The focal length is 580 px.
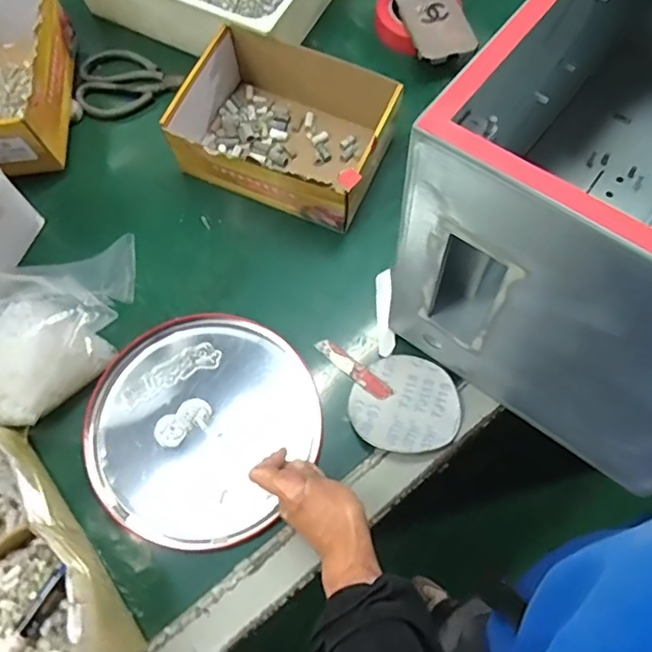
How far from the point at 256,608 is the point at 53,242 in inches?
19.43

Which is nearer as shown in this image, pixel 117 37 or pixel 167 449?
pixel 167 449

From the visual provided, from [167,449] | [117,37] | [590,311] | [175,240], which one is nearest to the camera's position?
[590,311]

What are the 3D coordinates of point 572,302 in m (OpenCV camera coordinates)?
(0.169, -0.016, 0.397)

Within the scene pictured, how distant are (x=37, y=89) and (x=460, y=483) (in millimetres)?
993

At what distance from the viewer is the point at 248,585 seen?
551mm

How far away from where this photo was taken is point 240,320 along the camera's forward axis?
2.139ft

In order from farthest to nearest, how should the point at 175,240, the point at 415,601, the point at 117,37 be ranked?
1. the point at 117,37
2. the point at 175,240
3. the point at 415,601

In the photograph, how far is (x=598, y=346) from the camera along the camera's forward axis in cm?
41.4

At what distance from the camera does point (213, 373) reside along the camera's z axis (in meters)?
0.64

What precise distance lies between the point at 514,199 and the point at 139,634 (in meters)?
0.49

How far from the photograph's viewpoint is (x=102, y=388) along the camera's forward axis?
628 millimetres

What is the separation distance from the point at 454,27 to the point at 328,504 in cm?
63.2

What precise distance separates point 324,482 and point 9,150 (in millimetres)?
524

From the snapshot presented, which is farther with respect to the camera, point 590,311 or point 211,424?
point 211,424

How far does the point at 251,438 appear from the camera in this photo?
2.001 feet

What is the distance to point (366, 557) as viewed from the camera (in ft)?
1.52

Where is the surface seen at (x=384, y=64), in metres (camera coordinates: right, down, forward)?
(0.079, -0.352, 0.778)

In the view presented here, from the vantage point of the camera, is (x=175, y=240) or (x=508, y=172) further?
(x=175, y=240)

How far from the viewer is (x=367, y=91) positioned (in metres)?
0.70

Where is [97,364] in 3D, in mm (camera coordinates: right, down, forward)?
(-247, 42, 625)

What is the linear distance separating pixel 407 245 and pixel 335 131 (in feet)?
1.03

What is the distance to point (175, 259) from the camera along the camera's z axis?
2.313ft
